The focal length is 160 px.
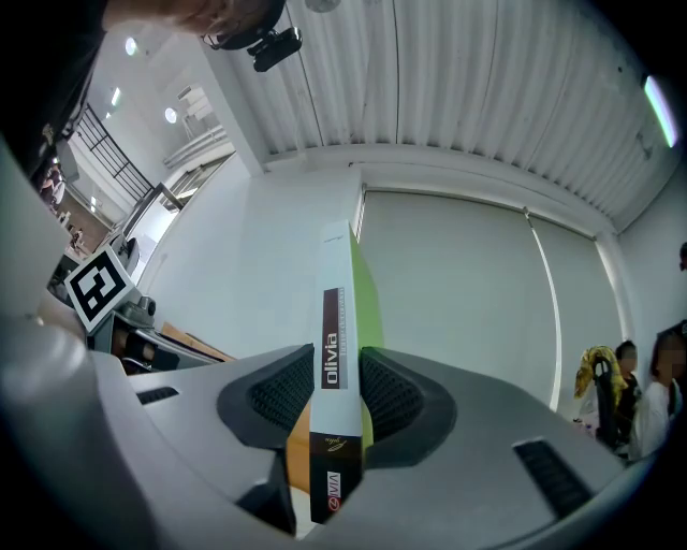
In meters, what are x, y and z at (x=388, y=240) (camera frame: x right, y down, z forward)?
(0.339, -0.221, 1.137)

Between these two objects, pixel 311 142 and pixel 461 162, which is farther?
pixel 311 142

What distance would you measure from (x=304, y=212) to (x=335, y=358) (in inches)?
48.25

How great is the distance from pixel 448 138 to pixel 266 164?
1857 mm

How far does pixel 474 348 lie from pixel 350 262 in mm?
1081

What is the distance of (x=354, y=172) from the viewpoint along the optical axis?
1332 millimetres

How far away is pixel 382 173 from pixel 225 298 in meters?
1.609

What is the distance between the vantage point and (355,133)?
4.224 feet

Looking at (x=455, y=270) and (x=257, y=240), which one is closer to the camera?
(x=455, y=270)

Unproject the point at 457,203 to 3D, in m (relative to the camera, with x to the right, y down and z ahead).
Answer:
(1.074, -0.617, 1.246)

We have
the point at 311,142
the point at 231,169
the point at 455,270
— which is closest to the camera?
the point at 455,270

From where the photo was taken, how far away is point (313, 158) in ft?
4.618

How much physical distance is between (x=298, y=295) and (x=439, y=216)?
4.089 ft

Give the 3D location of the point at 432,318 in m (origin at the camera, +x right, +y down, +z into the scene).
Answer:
(0.527, 0.277, 0.850)

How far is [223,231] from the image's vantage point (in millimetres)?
1242

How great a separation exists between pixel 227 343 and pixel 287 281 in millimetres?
508

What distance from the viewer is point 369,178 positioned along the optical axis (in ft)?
4.588

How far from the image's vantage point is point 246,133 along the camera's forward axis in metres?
1.158

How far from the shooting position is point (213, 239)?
1.226 meters

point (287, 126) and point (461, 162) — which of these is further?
point (287, 126)

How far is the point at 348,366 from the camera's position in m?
0.092

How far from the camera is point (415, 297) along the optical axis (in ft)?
3.019

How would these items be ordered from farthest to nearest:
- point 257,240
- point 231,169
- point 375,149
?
point 231,169 > point 375,149 > point 257,240
